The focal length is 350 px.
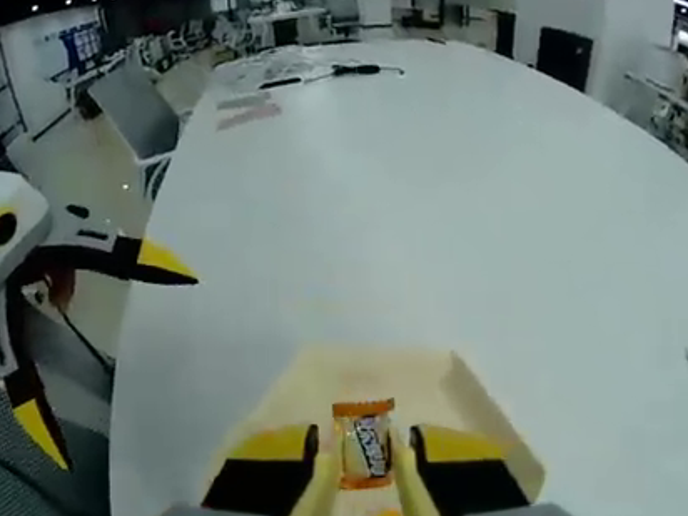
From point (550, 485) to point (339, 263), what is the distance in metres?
0.289

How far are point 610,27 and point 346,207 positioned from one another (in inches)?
105.81

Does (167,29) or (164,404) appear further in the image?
(167,29)

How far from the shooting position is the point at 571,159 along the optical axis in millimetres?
521

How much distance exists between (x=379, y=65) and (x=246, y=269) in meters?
0.912

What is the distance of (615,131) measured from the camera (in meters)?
0.639

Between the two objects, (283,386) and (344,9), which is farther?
(344,9)

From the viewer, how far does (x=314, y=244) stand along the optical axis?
0.392m

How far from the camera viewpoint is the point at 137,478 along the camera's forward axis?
0.208m

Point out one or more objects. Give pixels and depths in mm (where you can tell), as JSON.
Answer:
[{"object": "small orange-ended wrapped candy", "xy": [366, 441]}, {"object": "cream hexagonal tray", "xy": [485, 394], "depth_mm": 217}, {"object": "white round table", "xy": [508, 231], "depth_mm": 389}]

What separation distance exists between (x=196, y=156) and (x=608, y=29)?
2740 millimetres

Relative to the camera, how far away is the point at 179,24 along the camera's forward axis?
491.3 centimetres

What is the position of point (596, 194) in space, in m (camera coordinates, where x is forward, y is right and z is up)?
(0.441, 0.393, 0.105)

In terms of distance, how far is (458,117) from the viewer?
647 mm

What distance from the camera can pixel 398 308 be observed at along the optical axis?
320 mm

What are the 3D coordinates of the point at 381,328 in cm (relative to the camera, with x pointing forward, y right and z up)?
(30.6, 3.3, -6.2)

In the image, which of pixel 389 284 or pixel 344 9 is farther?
pixel 344 9

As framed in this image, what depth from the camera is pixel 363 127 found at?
0.620 meters
